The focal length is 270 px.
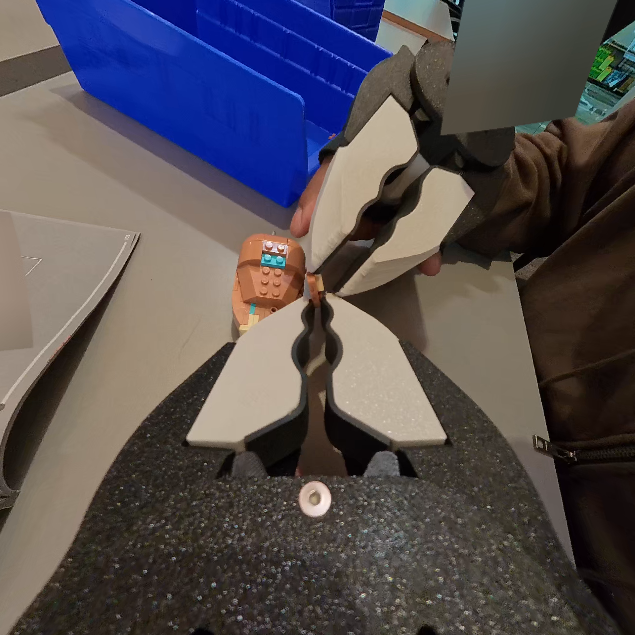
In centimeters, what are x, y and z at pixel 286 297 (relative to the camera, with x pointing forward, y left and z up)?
(17.6, 2.1, 1.3)

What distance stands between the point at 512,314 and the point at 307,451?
0.260 m

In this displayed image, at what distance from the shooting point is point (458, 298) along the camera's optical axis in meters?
0.278

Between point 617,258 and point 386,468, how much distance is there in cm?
31.3

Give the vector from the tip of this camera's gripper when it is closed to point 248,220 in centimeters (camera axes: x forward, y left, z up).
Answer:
(11.4, 6.6, 8.4)

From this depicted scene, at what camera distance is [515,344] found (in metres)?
0.264

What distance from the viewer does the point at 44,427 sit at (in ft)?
0.466

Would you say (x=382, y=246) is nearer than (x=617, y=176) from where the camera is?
Yes

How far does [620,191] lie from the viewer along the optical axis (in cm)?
24.3

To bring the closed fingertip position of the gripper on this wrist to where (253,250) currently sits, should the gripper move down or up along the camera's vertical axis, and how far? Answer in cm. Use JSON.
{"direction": "up", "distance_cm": 3.5}

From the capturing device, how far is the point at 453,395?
75 mm

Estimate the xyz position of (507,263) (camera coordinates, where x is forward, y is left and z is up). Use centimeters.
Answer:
(33.5, -24.0, 6.8)

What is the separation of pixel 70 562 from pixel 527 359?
324mm

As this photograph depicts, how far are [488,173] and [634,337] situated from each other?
182 mm

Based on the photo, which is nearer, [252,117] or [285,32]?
[252,117]

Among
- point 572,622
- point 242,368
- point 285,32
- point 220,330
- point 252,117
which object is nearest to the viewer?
point 572,622

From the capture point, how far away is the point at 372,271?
11.7cm

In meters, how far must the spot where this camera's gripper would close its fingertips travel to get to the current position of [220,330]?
0.088

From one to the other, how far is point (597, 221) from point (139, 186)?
16.57 inches

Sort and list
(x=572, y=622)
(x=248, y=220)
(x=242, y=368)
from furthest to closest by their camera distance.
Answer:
1. (x=248, y=220)
2. (x=242, y=368)
3. (x=572, y=622)

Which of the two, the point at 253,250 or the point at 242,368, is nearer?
the point at 242,368

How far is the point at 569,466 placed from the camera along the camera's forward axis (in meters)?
0.206

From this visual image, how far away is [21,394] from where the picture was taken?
12.3 cm

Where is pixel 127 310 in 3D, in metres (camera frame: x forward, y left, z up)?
(0.184, 0.132, 0.005)

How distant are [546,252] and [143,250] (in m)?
0.453

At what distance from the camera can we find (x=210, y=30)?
363mm

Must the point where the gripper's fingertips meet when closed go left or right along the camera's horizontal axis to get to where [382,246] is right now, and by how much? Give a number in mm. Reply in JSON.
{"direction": "right", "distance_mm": 30}
